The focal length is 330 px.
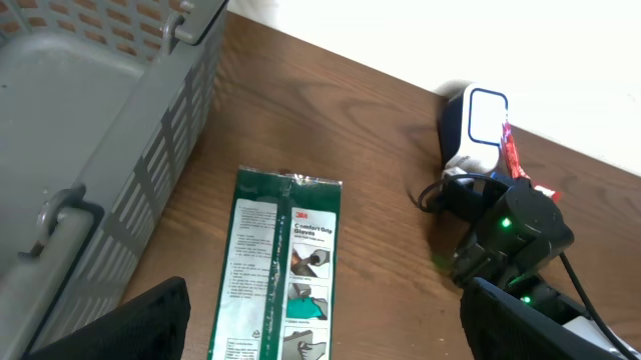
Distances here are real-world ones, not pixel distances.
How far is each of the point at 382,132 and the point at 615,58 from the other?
34.0 centimetres

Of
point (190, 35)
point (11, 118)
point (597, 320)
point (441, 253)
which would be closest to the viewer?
point (190, 35)

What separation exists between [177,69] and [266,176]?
8.57 inches

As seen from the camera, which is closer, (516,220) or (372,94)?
(516,220)

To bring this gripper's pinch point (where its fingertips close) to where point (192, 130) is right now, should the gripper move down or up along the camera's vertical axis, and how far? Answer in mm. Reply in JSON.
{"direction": "up", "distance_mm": 87}

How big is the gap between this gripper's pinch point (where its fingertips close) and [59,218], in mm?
161

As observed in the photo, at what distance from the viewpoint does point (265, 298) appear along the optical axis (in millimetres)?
385

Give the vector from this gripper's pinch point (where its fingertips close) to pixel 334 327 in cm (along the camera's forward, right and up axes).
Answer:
(30.1, 1.4, -14.6)

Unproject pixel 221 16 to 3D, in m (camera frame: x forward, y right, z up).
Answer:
(0.283, -0.089, 0.144)

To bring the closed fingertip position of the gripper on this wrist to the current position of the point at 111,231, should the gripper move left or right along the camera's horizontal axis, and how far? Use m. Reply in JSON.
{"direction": "left", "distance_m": 0.136}

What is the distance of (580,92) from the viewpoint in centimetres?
52.1

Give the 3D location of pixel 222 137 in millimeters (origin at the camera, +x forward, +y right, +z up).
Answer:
(443, -137, 59)

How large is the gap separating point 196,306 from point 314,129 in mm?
284

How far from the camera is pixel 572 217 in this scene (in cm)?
58.0

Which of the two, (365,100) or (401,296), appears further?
(365,100)

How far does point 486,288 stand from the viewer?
85 mm

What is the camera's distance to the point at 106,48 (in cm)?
40.9

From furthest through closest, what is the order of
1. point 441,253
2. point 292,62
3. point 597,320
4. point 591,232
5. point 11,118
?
1. point 591,232
2. point 292,62
3. point 441,253
4. point 11,118
5. point 597,320

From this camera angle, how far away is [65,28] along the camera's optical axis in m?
0.393

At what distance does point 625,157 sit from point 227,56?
2.518 ft

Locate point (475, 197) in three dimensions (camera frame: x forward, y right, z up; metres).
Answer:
(0.432, 0.202, -0.022)

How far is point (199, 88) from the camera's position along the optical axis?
0.299 meters

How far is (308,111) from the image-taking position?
0.498 m

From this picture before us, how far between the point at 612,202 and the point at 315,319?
62.9 centimetres

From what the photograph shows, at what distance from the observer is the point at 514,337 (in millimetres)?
71

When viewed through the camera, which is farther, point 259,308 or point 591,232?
point 591,232

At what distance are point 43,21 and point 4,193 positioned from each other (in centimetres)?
20.9
